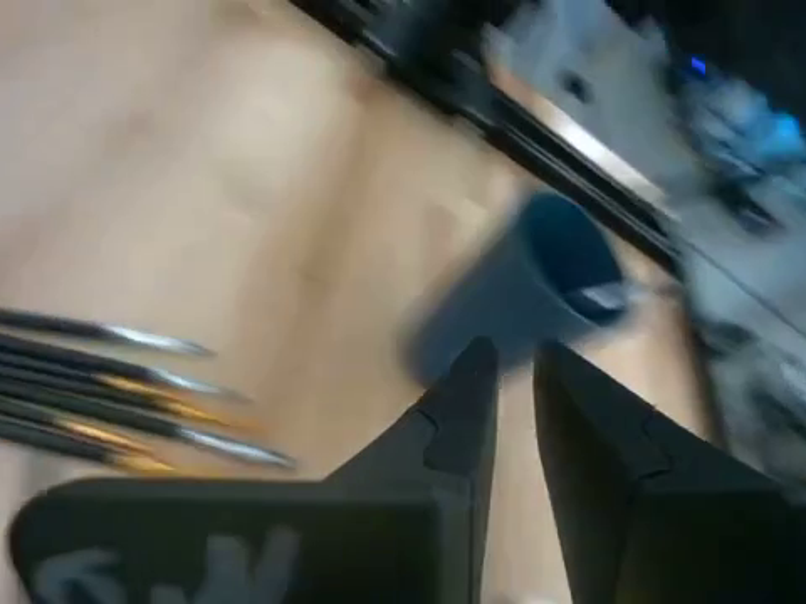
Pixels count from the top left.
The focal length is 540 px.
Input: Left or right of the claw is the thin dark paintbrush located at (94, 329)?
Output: left
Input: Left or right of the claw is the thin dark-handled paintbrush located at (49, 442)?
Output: left
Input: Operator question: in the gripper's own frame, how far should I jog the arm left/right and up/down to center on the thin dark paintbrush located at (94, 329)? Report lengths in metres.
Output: 0.174 to the left and 0.036 down
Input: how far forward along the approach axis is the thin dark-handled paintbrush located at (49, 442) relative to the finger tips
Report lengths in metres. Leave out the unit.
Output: 0.075
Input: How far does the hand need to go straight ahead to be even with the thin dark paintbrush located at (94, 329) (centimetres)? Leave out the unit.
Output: 11.8
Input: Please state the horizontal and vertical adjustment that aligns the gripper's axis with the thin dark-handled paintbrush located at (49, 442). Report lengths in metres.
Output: 0.170 to the left and 0.064 down
